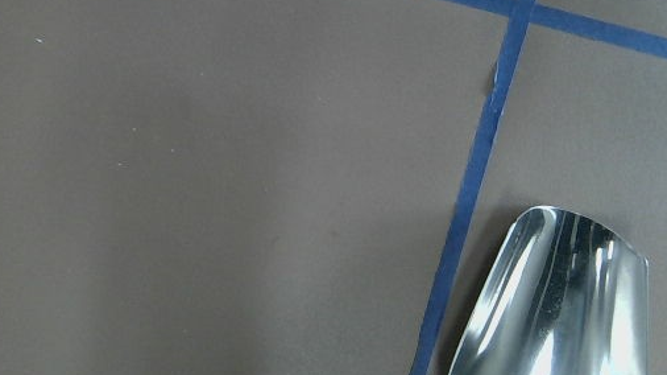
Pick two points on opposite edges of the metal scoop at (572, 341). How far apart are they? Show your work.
Physical size ≈ 9.3 cm
Edge pixels: (460, 341), (646, 341)
Size in the image = 646 − 460 = 186 px
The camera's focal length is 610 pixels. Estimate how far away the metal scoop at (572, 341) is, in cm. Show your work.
Depth = focal length × physical size / size in the image = 610 × 9.3 / 186 = 30.5 cm
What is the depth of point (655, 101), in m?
0.316
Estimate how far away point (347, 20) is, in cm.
31.7
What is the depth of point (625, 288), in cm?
30.5
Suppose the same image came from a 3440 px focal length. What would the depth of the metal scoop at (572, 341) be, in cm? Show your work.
Depth = focal length × physical size / size in the image = 3440 × 9.3 / 186 = 172.0 cm
